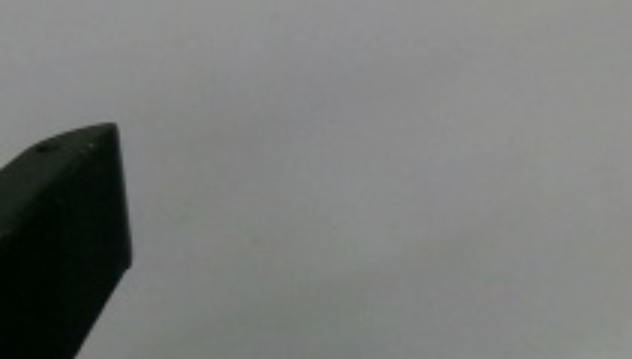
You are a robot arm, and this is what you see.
In this photo, of the surface at [483, 1] and the surface at [465, 186], the one closer to the camera is the surface at [465, 186].
Measured in 3D, the distance from the surface at [130, 183] to the surface at [483, 1] is 140 mm.
Of the surface at [130, 183] and the surface at [193, 25], nearest the camera position is the surface at [130, 183].
The surface at [181, 91] and the surface at [79, 19] are 48 mm apart.
Measured in 3D, the distance from the surface at [193, 25] to the surface at [465, 186] is 104 mm.
Comparing the surface at [477, 240] and the surface at [79, 19], the smaller distance from the camera belongs to the surface at [477, 240].
The surface at [181, 91] sits 198 mm from the camera.
